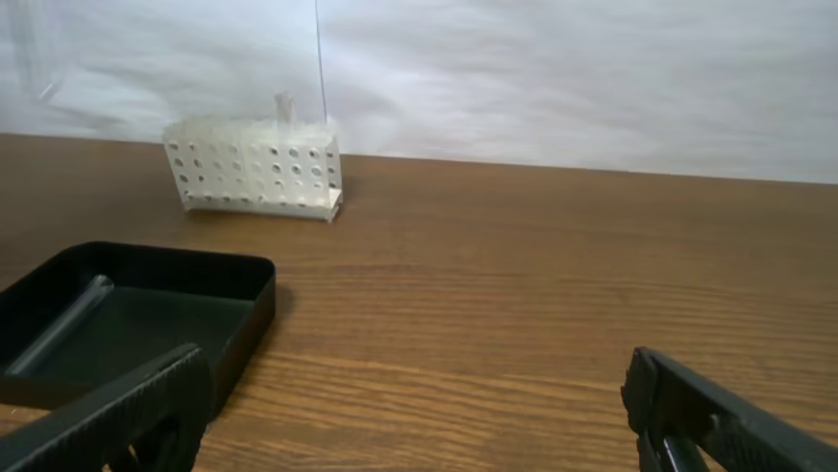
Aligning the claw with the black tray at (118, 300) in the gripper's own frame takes 25.5 cm to the left and 14.0 cm down.
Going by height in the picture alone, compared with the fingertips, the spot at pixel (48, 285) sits higher.
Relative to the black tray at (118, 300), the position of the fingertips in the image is lower.
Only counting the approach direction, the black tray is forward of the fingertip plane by 21.2 cm.
